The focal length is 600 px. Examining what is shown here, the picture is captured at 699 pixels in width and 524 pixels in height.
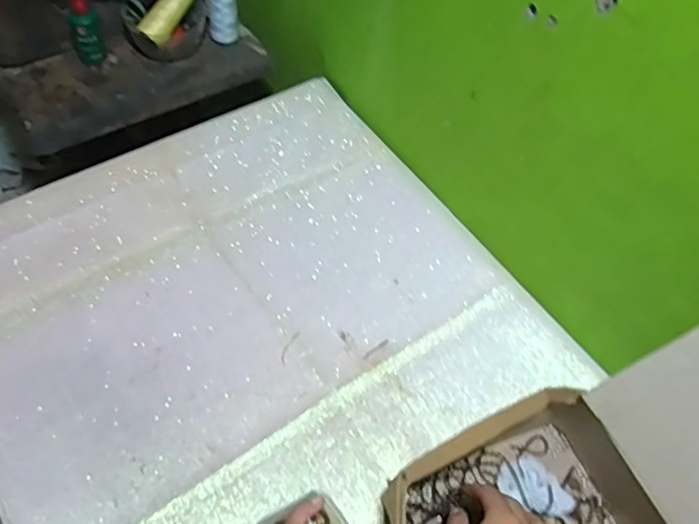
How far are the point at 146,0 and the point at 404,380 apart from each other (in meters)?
0.687

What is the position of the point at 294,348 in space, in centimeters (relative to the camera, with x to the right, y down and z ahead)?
(-6.1, 9.6, 65.8)

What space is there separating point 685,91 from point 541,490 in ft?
1.218

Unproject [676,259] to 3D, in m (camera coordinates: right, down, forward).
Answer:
(0.287, -0.003, 0.543)

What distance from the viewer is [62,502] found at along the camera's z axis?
0.540m

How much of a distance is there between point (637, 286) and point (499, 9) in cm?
29.6

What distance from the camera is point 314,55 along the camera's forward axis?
3.060 feet

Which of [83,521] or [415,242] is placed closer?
[83,521]

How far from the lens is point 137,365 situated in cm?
62.5

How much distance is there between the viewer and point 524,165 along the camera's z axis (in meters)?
0.638

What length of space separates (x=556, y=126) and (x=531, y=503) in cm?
35.7

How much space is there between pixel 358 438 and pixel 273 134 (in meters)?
0.431

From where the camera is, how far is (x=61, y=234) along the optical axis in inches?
27.47

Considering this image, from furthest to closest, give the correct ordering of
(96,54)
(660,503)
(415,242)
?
(96,54) > (415,242) > (660,503)

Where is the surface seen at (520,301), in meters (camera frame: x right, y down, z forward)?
(0.204, 0.047, 0.726)

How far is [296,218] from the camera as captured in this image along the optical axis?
762 mm

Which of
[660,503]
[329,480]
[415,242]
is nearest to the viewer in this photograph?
[660,503]

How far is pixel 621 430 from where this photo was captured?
1.687 ft

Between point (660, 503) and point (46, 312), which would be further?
point (46, 312)

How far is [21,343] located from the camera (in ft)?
2.066

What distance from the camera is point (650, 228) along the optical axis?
21.91 inches

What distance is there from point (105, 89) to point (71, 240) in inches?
10.75

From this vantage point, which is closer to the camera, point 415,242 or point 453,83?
point 453,83
